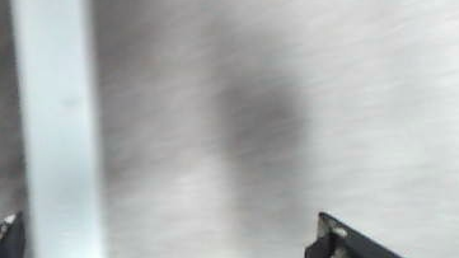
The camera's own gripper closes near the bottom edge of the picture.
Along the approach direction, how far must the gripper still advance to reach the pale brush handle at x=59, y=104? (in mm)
42 millimetres
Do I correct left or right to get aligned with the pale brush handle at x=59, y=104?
Left
